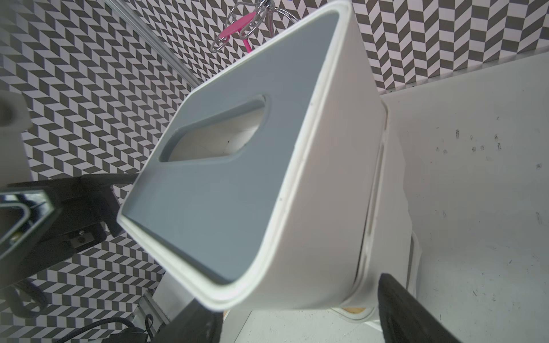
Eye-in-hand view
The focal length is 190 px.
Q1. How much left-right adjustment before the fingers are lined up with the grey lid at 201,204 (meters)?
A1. It's 0.04 m left.

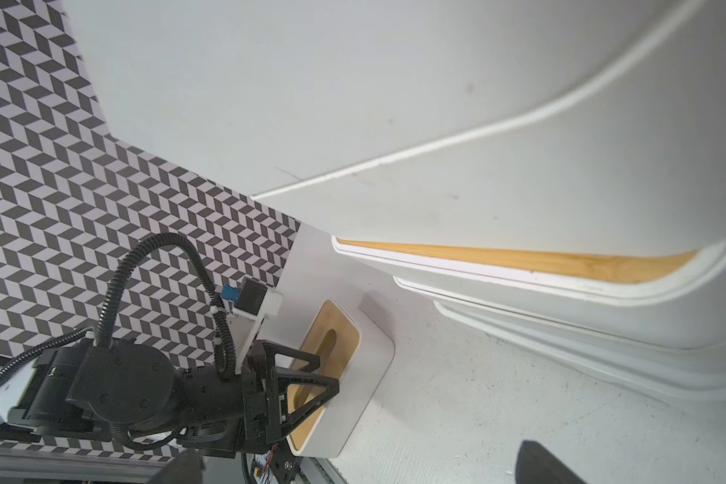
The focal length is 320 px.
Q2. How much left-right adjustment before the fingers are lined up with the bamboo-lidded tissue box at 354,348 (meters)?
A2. It's 0.02 m right.

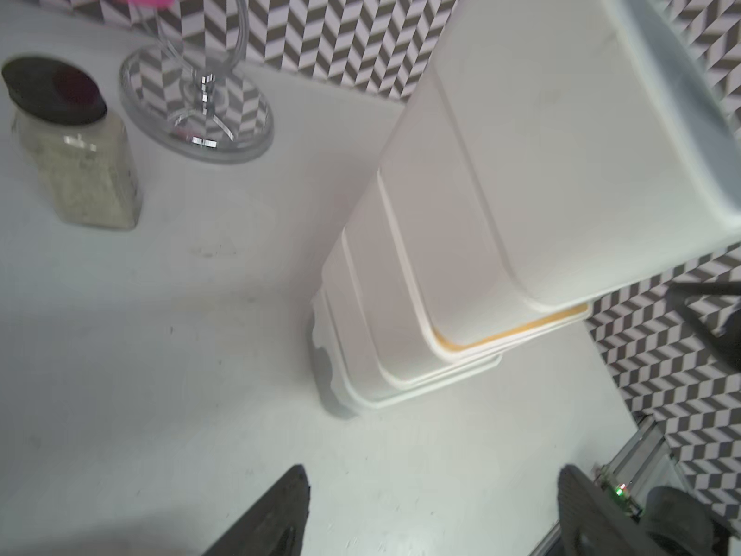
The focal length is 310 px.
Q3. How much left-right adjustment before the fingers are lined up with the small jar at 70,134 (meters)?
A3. It's 0.23 m left.

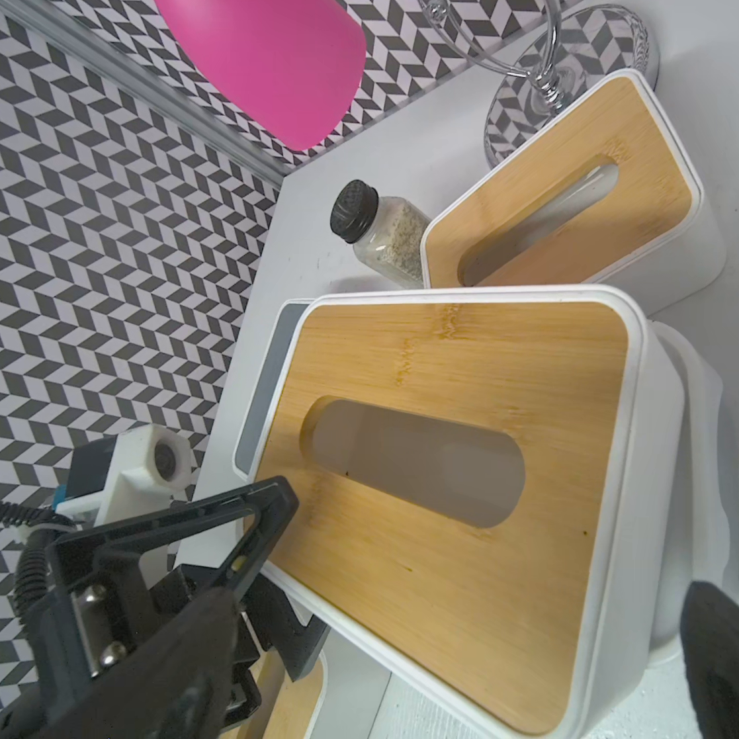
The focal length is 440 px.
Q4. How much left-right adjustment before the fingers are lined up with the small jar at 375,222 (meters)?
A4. It's 0.04 m left.

